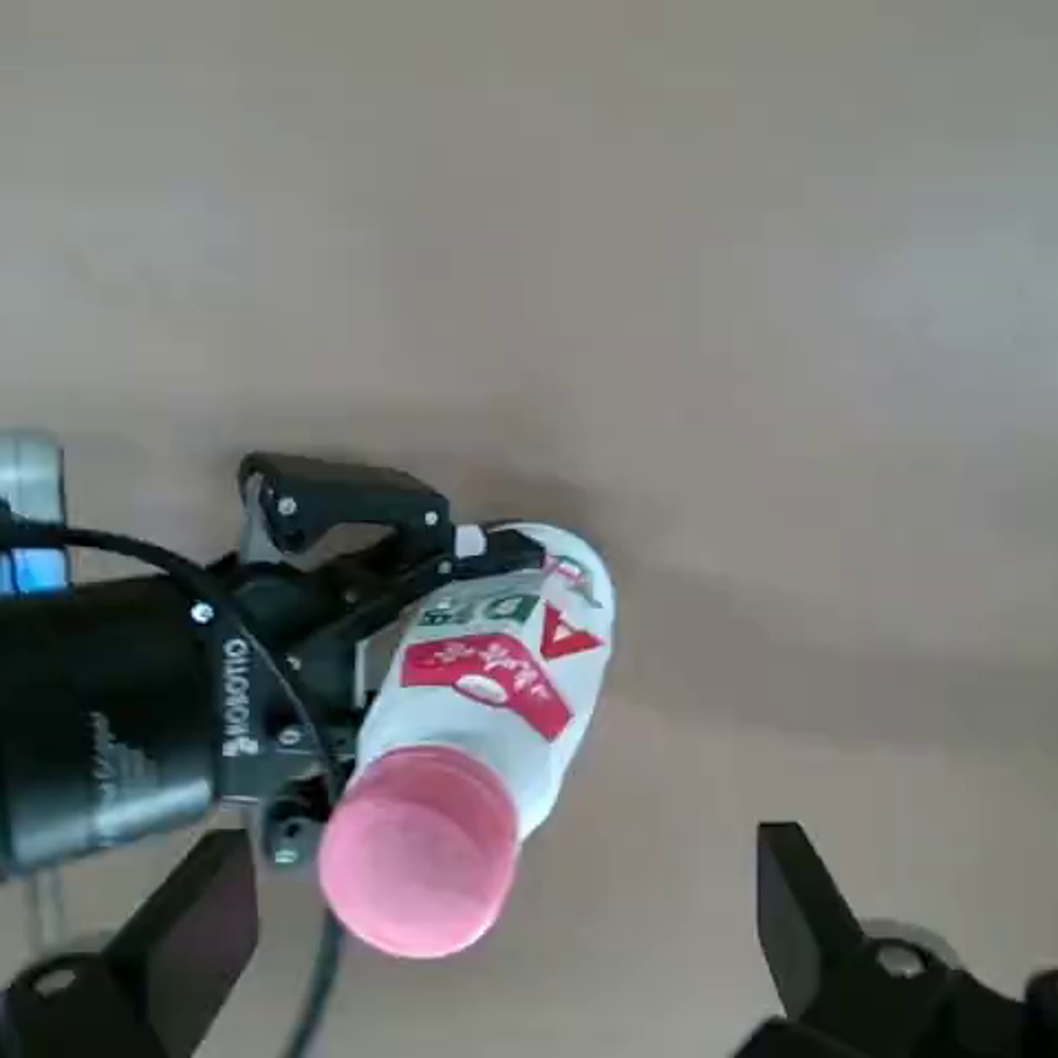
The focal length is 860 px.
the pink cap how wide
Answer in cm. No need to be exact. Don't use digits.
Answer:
four centimetres
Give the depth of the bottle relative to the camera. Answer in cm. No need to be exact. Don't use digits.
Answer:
twenty centimetres
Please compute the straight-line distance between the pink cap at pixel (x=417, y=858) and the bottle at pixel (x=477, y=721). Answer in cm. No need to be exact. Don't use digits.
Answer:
four centimetres
